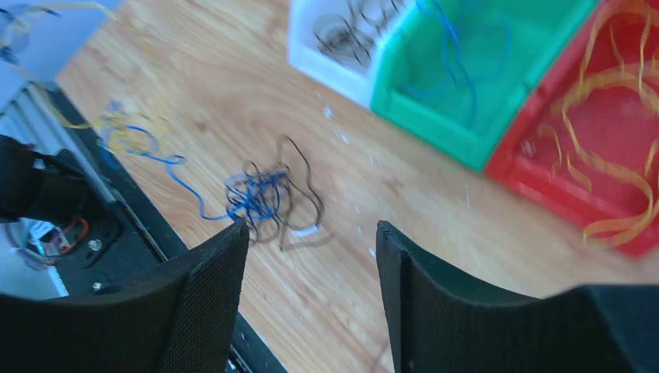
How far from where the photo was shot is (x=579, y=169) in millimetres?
284

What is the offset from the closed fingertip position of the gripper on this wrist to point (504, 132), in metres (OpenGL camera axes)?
(0.144, 0.060, -0.107)

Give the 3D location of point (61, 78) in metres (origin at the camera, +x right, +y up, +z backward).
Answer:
(-0.461, 0.185, -0.576)

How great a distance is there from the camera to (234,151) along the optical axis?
1.344 ft

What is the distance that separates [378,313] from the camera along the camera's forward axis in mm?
304

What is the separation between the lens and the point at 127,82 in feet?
1.688

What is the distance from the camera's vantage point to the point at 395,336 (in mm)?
106

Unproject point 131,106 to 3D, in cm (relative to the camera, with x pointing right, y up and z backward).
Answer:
(-29.0, 11.6, -49.5)

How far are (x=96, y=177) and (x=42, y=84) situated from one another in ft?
0.968

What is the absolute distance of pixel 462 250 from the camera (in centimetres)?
29.7

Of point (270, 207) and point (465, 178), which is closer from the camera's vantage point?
point (465, 178)

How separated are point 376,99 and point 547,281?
0.215 m

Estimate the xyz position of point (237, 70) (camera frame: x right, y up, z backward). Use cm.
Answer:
(-12.0, 15.4, -44.8)

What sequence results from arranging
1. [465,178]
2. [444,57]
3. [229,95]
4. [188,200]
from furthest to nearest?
[229,95], [188,200], [444,57], [465,178]

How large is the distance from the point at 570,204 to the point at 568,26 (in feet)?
0.441

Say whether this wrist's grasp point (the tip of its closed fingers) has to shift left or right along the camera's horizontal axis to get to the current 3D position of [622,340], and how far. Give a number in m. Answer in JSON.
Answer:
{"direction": "right", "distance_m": 0.034}

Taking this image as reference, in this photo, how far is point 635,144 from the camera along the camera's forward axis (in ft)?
0.906

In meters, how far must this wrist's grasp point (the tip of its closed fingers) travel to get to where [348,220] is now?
0.193

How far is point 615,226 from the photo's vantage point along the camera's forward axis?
0.235m

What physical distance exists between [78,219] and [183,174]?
160mm

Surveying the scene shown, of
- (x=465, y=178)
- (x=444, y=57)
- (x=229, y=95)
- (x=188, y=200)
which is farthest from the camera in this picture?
(x=229, y=95)

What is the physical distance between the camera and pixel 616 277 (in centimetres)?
25.8

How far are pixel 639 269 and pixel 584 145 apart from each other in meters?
0.106

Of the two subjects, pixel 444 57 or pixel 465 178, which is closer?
pixel 465 178

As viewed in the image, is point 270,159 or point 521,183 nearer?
point 521,183

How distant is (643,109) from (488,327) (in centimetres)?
35.0

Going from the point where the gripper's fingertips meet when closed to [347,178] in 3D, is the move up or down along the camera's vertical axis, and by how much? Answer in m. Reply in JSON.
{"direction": "up", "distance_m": 0.026}
